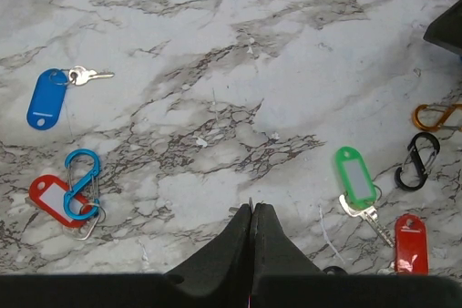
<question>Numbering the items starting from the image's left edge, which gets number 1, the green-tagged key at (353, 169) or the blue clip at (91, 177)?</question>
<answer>the blue clip</answer>
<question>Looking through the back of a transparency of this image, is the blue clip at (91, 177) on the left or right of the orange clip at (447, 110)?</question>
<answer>right</answer>
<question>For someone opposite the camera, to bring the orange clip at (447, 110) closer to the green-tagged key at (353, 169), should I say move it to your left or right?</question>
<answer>right</answer>
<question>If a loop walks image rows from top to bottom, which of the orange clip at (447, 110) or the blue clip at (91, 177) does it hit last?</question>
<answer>the blue clip</answer>
